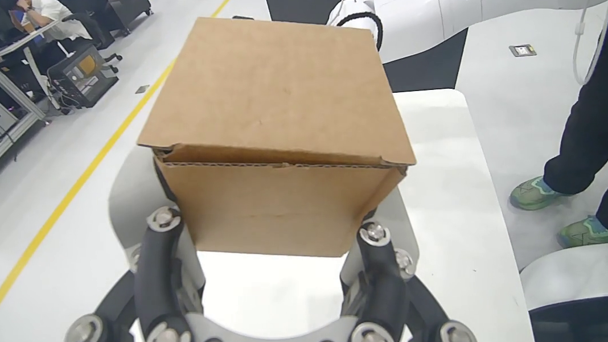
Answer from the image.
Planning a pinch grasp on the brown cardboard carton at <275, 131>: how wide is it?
8.1 cm.

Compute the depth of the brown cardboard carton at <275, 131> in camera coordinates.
8.3 cm.

